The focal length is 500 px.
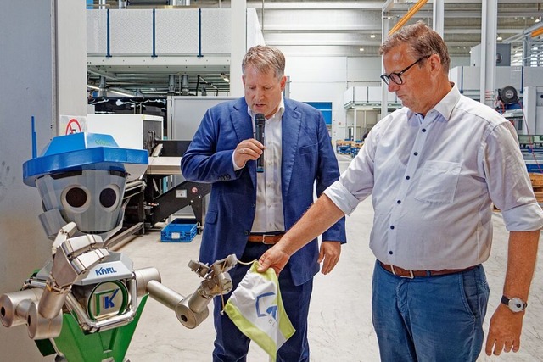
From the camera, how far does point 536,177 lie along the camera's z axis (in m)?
7.41

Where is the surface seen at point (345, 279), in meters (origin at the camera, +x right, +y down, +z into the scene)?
(0.66, 0.88, 4.51)

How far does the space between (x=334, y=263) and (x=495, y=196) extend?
75cm

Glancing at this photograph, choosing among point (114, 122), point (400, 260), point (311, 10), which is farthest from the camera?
point (311, 10)

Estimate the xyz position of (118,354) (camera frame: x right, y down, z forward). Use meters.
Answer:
(-0.38, 0.43, 1.26)

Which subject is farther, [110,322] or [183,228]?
[183,228]

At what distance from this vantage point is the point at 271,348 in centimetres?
139

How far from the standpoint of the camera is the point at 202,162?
192cm

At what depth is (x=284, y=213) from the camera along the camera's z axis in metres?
1.89

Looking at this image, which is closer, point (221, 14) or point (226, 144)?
point (226, 144)

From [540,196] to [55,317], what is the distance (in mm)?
7712

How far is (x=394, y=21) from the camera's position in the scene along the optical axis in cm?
1384

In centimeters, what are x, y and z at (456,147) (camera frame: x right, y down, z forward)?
(55, -10, 150)

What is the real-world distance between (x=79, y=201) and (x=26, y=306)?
0.26 meters

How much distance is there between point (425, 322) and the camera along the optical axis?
1521 mm

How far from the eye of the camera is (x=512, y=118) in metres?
10.1

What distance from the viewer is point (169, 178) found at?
7418 mm

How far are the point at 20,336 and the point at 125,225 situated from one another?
4.64 m

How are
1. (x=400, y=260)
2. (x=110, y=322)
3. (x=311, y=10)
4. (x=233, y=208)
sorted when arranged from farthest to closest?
(x=311, y=10)
(x=233, y=208)
(x=400, y=260)
(x=110, y=322)

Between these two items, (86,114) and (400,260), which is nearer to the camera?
(400,260)

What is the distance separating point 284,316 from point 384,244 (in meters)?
0.40

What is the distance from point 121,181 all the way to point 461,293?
3.36 feet

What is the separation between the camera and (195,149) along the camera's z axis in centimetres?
200
